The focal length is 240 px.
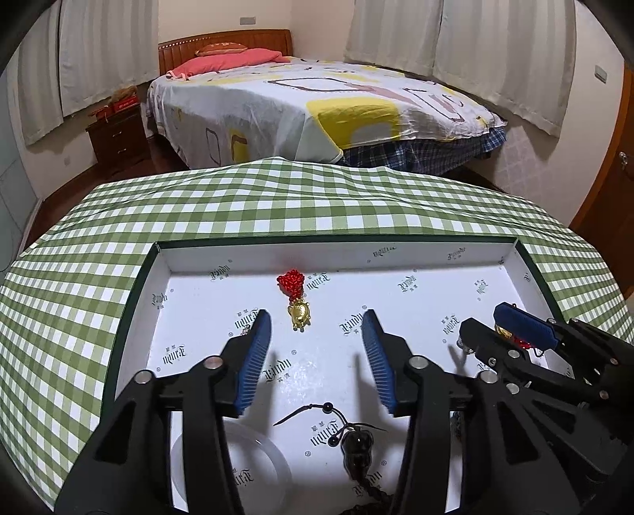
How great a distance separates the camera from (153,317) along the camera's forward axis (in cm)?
14.5

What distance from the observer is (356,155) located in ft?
1.33

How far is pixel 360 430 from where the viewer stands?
0.345 ft

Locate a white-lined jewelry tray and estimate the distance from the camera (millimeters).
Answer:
(356, 255), 181 millimeters

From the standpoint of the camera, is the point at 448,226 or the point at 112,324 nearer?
the point at 112,324

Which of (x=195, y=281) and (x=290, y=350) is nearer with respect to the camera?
(x=290, y=350)

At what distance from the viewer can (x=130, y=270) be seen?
18.0 centimetres

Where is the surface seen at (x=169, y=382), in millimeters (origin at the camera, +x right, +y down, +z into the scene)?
(-53, 45, 67)

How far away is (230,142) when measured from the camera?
51.4 centimetres

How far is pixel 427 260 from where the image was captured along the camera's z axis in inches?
7.55

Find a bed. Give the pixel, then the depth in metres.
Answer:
(317, 103), 0.330 metres

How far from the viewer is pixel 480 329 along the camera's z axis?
0.380ft

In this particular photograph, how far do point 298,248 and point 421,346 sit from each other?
4.35 inches

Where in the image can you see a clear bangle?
(237,459)

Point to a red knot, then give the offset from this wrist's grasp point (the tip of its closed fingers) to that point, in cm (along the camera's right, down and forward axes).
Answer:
[291, 283], offset (-1.8, -1.5, 4.2)

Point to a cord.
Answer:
[354, 441]

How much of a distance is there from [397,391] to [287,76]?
0.77m

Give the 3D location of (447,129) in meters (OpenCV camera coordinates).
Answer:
(0.384, -0.372, 0.578)

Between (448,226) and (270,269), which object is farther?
(448,226)

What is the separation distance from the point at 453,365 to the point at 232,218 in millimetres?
229

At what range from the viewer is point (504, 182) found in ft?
3.88

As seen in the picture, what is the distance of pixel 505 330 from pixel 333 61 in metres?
2.22
